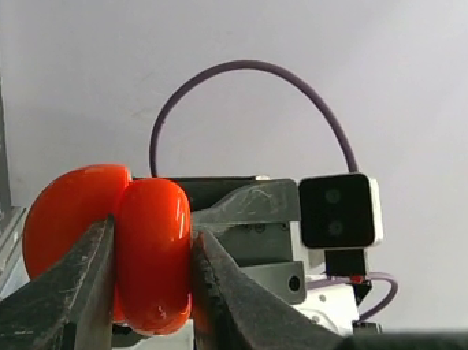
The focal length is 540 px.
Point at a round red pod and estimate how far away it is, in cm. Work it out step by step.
Location: (151, 233)
Opposite edges: (153, 178), (153, 332)
Span in the image = 332 - 178 = 154 px
Physical span ≈ 4.0 cm
Depth = focal length × physical span / span in the image = 540 × 4.0 / 154 = 14.0 cm
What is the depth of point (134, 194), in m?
0.14
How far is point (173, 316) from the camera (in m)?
0.14
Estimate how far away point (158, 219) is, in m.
0.14
